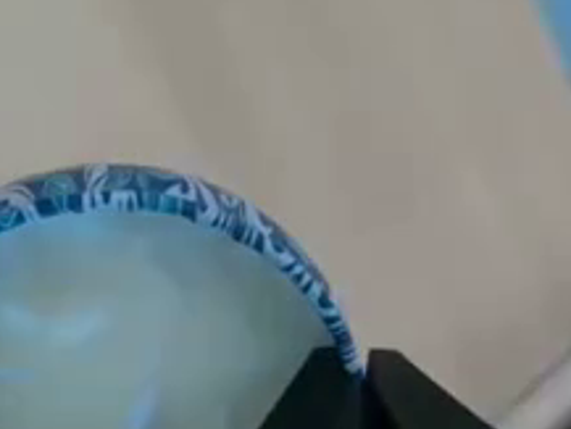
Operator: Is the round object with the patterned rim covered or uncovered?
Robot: It is uncovered, with its inside in plain view.
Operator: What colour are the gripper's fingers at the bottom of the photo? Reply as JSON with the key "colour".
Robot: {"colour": "black"}
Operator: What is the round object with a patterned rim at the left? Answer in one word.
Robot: Bowl
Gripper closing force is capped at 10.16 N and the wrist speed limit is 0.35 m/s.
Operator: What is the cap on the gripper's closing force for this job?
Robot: The gripper's closing force is capped at 10.16 N.
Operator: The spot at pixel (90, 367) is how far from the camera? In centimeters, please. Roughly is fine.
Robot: 10 cm
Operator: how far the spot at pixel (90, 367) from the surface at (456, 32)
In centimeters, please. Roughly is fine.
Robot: 36 cm
